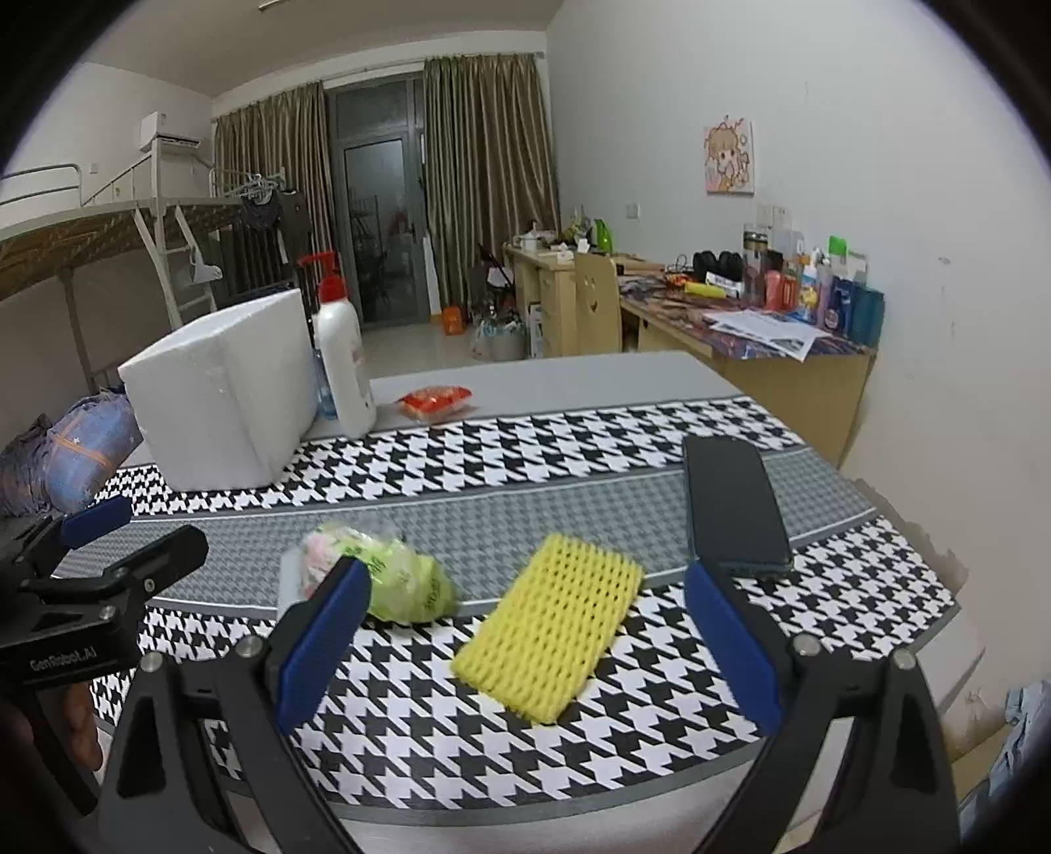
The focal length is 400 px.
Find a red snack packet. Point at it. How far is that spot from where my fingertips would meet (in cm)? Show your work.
Where the fingertips would meet: at (529, 558), depth: about 12.9 cm
Red snack packet: at (428, 404), depth: about 41.8 cm
Ahead = object depth - fingertip depth = 41.8 - 12.9 = 28.9 cm
Right of the fingertips: about -10.5 cm
Down from the fingertips: about -8.2 cm
Straight-line distance = sqrt(ahead^2 + right^2 + down^2) = sqrt(28.9^2 + (-10.5)^2 + (-8.2)^2) = 31.8 cm
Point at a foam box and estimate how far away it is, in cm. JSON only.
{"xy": [224, 395], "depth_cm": 27.7}
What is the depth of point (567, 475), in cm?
33.6
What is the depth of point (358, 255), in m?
3.368
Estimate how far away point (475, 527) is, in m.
0.287
